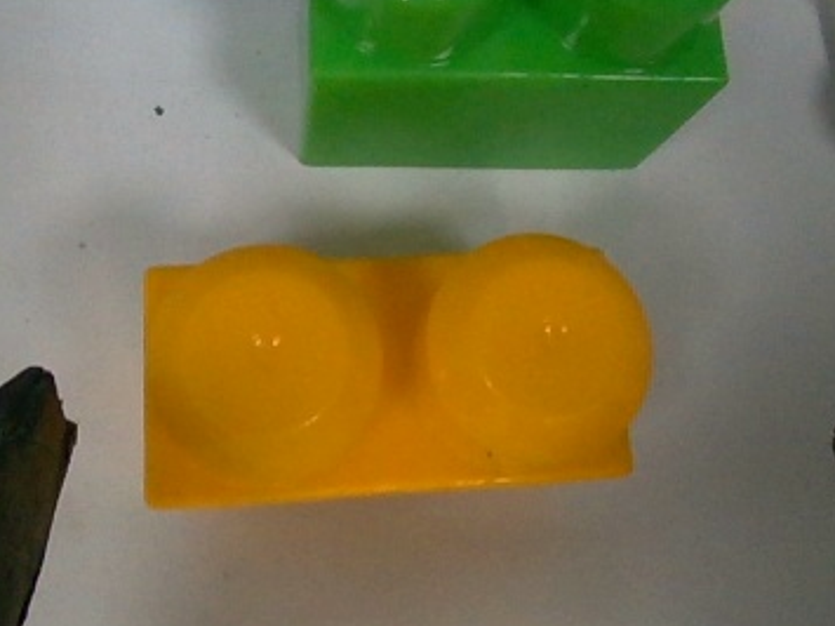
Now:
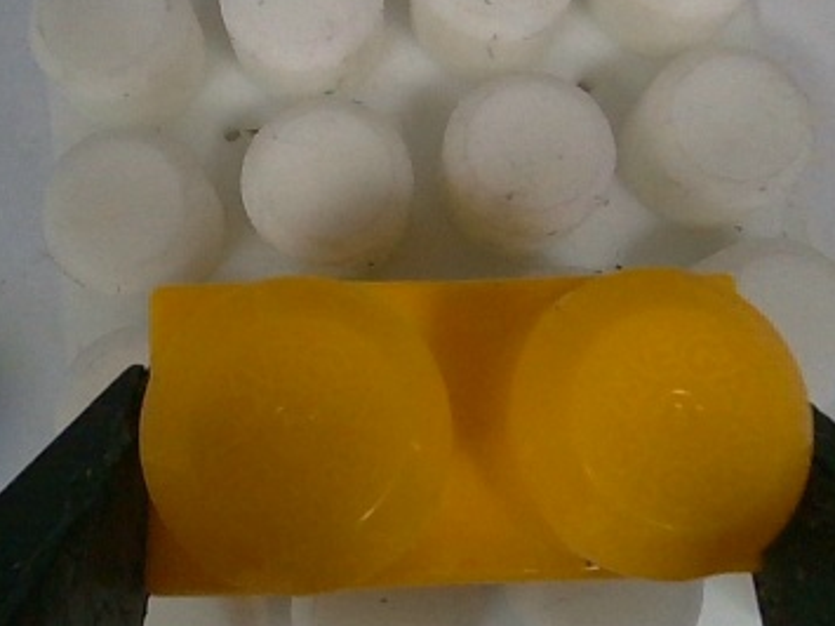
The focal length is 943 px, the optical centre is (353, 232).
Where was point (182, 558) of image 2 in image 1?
on the gripper
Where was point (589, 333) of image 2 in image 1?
moved
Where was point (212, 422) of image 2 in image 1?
moved
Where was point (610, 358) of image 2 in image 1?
moved
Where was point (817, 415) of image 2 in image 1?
on the gripper
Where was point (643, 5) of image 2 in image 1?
out of view
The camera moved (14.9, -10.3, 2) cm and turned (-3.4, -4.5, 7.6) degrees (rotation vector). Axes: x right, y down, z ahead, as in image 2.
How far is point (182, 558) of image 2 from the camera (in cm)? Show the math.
In image 1: it moves with the camera, so can't triangulate
Estimated depth ~ 8.5 cm
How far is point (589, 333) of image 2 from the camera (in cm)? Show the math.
In image 1: it moved, so can't triangulate
Estimated depth ~ 7.7 cm
